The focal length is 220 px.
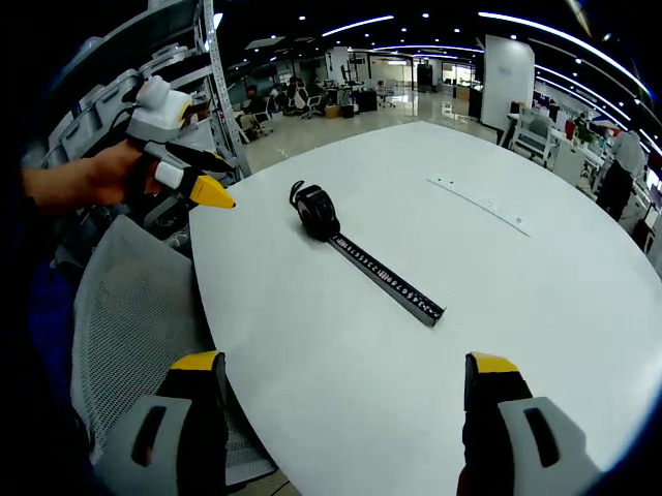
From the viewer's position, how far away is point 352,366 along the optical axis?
23.8 centimetres

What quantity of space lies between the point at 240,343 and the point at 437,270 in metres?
0.313

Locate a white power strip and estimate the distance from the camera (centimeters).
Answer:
(481,205), 42.2 centimeters

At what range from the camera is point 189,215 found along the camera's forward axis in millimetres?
559

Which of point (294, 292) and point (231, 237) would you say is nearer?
point (294, 292)

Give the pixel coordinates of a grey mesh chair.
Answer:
(136,321)

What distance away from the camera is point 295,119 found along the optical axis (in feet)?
15.633

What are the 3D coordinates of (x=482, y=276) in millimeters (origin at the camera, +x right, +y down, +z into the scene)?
(227, 37, 297)

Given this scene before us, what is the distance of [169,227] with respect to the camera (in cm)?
124.9

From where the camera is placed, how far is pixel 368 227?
0.405 metres

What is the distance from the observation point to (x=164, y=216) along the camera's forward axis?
1280 mm

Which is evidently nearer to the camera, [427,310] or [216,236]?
[427,310]

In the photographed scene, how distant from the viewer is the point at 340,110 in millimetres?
4211

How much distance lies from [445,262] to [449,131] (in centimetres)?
85.6

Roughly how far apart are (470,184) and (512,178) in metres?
0.215

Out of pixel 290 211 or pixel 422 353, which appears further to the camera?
pixel 290 211

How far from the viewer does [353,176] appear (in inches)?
22.00

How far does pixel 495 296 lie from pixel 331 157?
612mm

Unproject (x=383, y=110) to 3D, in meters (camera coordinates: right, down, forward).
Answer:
(1.061, -3.538, 4.522)

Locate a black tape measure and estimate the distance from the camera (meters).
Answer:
(316,212), 0.359 meters
